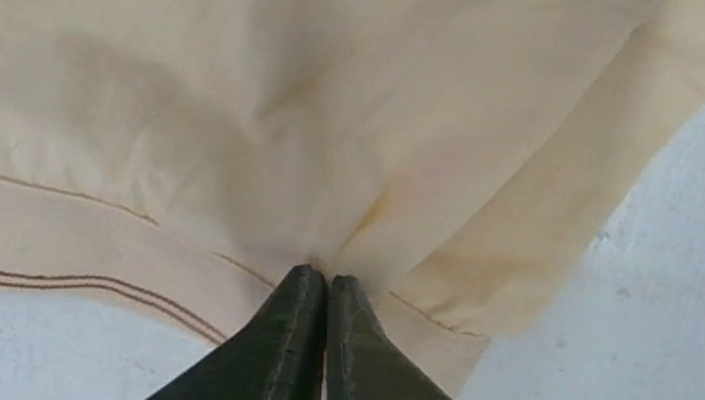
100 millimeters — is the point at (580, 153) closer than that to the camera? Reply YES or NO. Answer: NO
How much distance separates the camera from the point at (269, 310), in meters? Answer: Around 0.117 meters.
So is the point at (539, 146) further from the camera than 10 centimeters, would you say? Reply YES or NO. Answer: YES
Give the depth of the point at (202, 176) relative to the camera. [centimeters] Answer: Somewhere near 18.2 centimeters.
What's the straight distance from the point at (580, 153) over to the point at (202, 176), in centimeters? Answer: It comes to 9.0 centimeters.
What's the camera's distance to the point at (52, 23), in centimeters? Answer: 17.3 centimeters or so.
